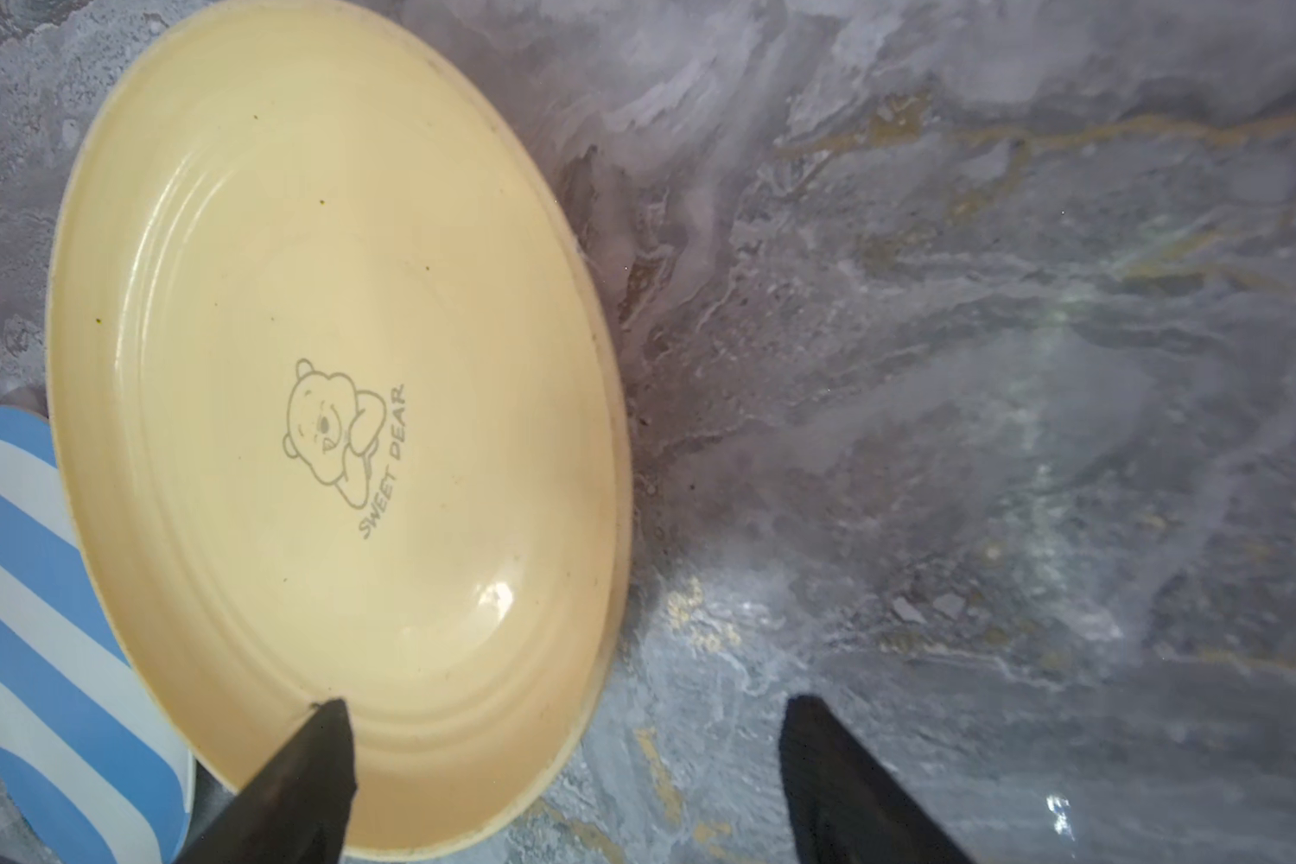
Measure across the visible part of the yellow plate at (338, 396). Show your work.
Physical size ≈ 19.0 cm
Edges: (228, 0), (451, 849)
Size in pixels = √((451 − 228)² + (849 − 0)²) = 878 px
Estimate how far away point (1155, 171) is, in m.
0.09
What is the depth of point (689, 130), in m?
0.12
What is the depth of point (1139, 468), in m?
0.10
